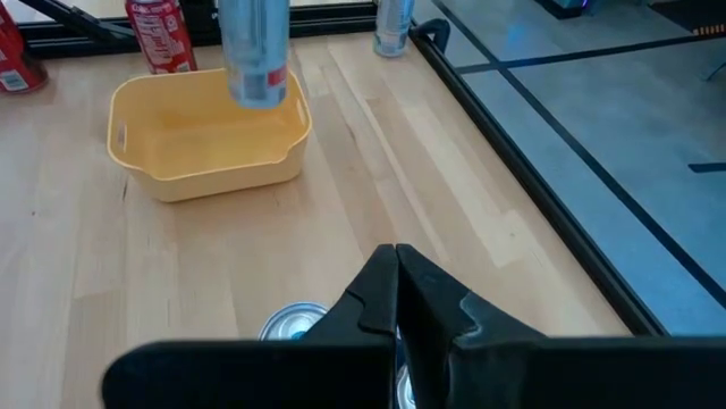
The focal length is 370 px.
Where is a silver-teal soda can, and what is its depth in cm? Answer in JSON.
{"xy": [391, 32], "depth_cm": 61.0}
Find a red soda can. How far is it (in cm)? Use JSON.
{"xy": [24, 74], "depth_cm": 48.2}
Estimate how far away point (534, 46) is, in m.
2.466
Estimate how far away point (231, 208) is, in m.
0.425
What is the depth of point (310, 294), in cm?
37.3
